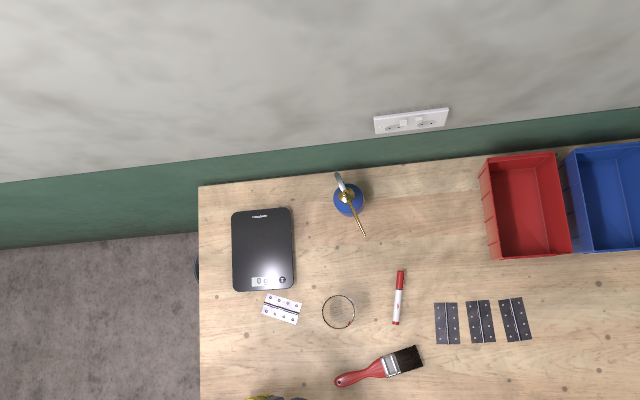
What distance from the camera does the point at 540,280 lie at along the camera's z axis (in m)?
1.05

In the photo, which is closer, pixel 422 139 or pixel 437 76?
pixel 437 76

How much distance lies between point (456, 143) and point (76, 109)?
0.81 meters

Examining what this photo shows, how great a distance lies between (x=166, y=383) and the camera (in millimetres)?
2069

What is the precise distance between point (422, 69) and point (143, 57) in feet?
1.36

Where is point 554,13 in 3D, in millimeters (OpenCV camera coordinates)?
(303, -241, 557)

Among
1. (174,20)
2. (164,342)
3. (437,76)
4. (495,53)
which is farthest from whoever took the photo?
(164,342)

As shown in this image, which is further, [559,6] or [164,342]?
[164,342]

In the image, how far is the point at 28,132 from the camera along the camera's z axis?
2.687 feet

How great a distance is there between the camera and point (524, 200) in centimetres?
108.8

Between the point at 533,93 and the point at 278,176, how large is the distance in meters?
0.69

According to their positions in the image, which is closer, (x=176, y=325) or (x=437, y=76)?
(x=437, y=76)

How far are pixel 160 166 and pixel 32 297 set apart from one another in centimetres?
175.2

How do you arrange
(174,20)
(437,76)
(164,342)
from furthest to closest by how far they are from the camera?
1. (164,342)
2. (437,76)
3. (174,20)

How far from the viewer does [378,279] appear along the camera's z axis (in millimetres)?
1116

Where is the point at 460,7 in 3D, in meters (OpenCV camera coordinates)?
(0.173, -0.238, 0.531)

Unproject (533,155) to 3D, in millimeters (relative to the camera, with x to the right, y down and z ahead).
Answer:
(494, -103, 996)

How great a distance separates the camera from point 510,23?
57.2 cm

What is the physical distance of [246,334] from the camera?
1.15 m

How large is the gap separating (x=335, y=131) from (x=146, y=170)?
0.51 m

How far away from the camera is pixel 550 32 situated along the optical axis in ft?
1.97

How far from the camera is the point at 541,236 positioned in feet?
3.50

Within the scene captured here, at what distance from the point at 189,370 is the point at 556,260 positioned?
5.602 feet
